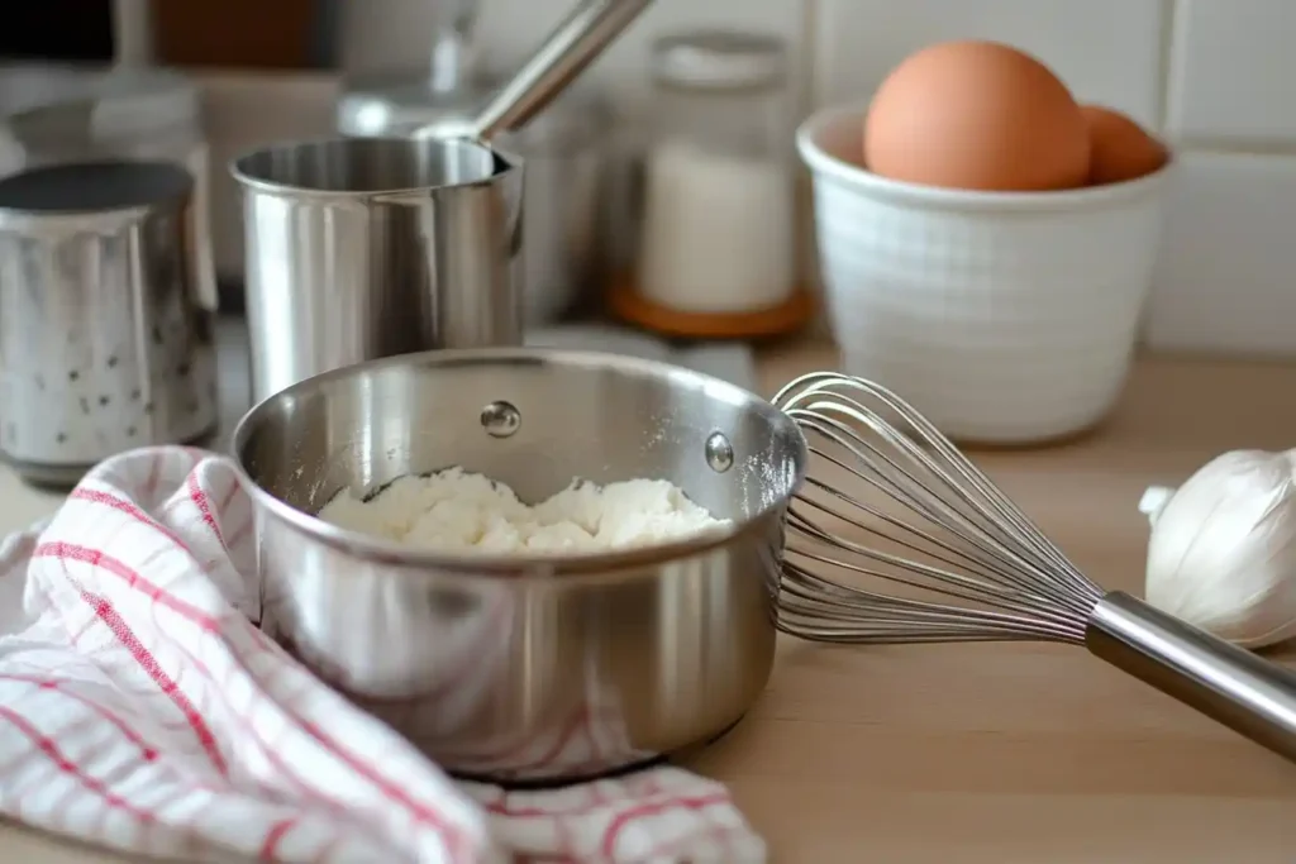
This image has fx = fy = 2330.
Q: Estimate how far from the lens the stainless steel canister at (376, 253) is. Round it.
A: 65 centimetres
Q: Which one is deeper in the image, the spot at pixel (642, 500) or the stainless steel saucepan at (525, 616)?
A: The spot at pixel (642, 500)
Q: Estimate the camera's range to the jar lid at (460, 111). Round it.
A: 75 centimetres
